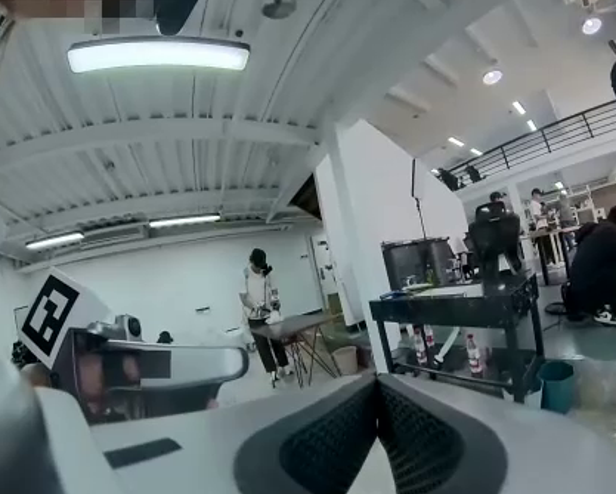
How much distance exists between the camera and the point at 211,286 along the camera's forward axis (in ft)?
16.23

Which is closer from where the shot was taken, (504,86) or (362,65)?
(362,65)

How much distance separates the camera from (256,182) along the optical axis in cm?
401.4

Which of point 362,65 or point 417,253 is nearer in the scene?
point 362,65

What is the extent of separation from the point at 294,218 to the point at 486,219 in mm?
4245

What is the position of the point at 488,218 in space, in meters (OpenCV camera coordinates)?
(1.687, -0.323, 1.674)

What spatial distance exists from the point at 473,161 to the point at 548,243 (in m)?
4.19

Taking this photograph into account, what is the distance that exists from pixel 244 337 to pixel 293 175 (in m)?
3.18

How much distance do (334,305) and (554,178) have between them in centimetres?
662.7

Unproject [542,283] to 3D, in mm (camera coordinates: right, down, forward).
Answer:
(3521, 496, 2150)

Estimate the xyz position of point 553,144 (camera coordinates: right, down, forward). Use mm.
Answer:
(6052, -3015, 3315)

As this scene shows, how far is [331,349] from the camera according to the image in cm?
291.2

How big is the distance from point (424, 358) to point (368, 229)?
4.379 feet

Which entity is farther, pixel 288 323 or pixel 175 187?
pixel 175 187

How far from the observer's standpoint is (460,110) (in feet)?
16.59

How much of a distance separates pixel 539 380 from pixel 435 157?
25.255 feet

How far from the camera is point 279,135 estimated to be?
2.59 metres

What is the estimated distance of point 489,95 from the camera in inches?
166.09

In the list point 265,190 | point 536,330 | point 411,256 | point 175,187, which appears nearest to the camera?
point 536,330

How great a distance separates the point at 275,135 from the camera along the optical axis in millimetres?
2566

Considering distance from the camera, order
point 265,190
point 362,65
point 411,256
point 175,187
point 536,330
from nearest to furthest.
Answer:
point 536,330 → point 362,65 → point 411,256 → point 175,187 → point 265,190

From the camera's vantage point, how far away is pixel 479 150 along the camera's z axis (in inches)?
212.07

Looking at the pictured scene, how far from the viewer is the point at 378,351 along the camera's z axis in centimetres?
197.0
